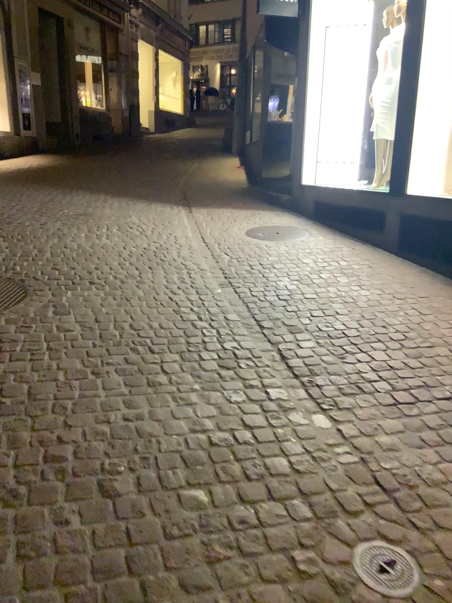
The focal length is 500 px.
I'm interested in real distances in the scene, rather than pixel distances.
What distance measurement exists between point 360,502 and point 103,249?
3194 millimetres

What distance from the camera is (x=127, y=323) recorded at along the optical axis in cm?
301

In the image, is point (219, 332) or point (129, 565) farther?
point (219, 332)

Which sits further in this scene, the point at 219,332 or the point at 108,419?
the point at 219,332

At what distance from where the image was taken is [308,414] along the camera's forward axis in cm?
229

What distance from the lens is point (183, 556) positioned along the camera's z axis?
59.0 inches

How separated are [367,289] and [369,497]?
224cm

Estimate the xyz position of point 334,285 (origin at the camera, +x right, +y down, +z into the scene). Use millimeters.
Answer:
(854, -77, 3920)

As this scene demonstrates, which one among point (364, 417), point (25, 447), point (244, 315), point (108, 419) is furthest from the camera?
point (244, 315)

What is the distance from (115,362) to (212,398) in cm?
55

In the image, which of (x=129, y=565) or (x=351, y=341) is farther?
(x=351, y=341)

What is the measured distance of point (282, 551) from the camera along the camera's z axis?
5.12 feet

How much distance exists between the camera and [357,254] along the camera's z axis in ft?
15.5

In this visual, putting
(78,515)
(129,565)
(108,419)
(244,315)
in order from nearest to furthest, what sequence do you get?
(129,565) → (78,515) → (108,419) → (244,315)

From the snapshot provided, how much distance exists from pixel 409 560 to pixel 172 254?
10.8 feet

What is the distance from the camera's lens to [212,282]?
12.7ft

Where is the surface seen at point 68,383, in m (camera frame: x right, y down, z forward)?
(-0.72, 0.41, 2.31)

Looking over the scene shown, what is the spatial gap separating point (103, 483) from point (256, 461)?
1.91 feet

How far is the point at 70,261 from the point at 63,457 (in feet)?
7.80

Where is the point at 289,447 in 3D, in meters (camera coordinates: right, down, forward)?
(0.26, 0.62, 2.05)

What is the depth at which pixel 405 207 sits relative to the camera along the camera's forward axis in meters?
4.75

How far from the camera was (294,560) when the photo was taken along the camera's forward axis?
1.53 metres

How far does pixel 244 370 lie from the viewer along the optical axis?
264 centimetres
